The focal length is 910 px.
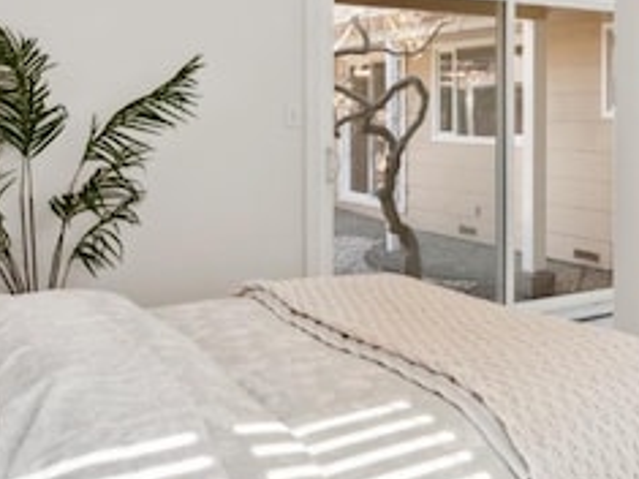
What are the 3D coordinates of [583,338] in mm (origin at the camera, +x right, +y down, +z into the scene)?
(602, 229, 2039)

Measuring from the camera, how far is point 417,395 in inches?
69.0

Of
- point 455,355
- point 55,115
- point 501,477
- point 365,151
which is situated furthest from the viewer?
point 365,151

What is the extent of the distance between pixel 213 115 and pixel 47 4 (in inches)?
32.0

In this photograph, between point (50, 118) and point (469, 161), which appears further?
point (469, 161)

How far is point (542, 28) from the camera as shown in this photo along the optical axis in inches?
205

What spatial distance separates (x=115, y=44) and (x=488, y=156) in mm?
2153

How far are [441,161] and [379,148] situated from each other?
0.42 metres

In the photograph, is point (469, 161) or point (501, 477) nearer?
point (501, 477)

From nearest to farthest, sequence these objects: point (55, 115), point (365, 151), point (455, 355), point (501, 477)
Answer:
1. point (501, 477)
2. point (455, 355)
3. point (55, 115)
4. point (365, 151)

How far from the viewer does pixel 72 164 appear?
13.3ft

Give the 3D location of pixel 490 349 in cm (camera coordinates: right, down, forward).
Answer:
(38, 24, 199)

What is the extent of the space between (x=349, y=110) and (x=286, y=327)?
8.06 ft

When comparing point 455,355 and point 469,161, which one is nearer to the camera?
point 455,355

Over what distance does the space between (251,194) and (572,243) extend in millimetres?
2095

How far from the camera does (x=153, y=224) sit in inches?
165

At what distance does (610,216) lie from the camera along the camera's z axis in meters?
5.28

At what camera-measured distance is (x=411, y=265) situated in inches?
198

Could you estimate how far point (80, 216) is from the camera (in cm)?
413

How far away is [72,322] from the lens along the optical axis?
2092 mm

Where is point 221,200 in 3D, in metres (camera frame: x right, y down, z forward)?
(-0.42, -0.19, 4.32)

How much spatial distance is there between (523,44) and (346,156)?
4.43ft

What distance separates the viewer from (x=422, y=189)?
16.5ft
